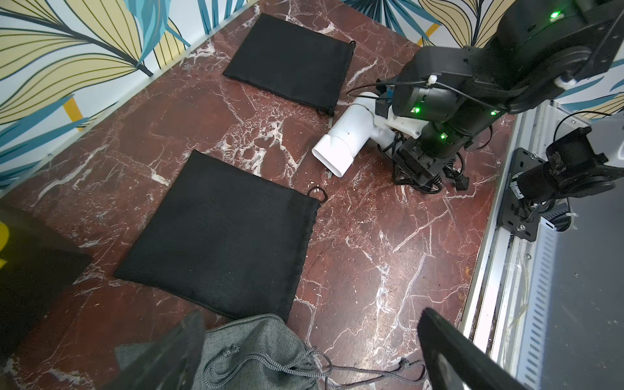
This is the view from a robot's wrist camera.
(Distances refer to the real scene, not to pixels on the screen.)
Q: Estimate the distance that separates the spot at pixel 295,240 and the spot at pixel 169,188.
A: Approx. 23.0 cm.
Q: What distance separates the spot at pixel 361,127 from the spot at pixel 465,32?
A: Approx. 45.6 cm.
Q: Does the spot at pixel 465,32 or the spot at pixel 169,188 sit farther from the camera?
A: The spot at pixel 465,32.
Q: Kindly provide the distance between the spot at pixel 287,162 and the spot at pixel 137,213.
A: Approx. 25.7 cm.
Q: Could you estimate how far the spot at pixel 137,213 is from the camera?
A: Approx. 35.2 cm.
